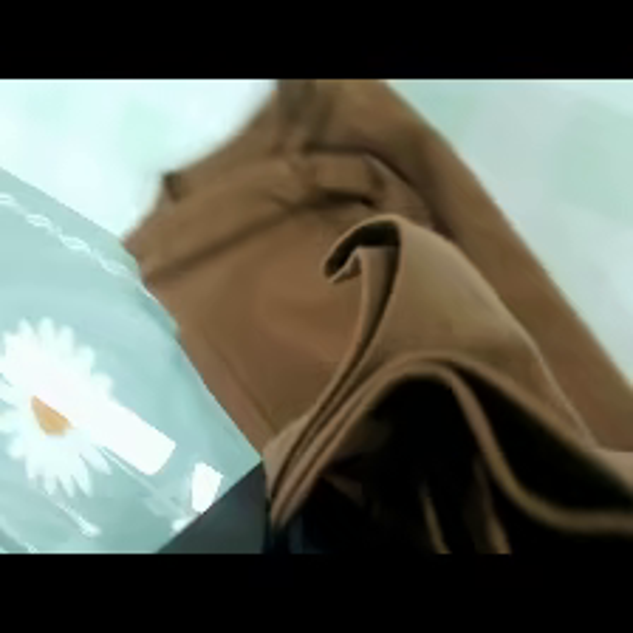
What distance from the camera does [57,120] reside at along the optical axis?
416 mm

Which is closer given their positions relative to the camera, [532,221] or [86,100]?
[532,221]

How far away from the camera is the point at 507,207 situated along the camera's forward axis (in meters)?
0.288

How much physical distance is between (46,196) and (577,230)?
31.8cm

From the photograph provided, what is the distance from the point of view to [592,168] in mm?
270

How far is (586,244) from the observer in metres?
0.274

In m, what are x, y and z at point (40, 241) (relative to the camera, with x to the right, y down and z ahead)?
(-0.148, -0.070, 0.410)

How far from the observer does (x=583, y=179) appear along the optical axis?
27.1 centimetres

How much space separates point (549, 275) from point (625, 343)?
0.042 m

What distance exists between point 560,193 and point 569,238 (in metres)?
0.020

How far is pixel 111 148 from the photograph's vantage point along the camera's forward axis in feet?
1.303

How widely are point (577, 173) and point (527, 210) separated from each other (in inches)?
0.94

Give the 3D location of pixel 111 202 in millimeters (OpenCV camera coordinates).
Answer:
(-101, -93, 401)

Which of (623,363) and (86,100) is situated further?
(86,100)

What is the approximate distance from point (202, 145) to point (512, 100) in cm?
16.5

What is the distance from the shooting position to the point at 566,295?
0.921 feet

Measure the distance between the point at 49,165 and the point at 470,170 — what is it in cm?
27.4

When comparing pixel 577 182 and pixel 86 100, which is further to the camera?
pixel 86 100

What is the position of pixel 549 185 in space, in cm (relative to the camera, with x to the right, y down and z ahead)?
(11.8, -7.1, 27.8)

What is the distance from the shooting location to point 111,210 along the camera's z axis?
1.316 ft

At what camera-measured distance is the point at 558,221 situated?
0.278 meters
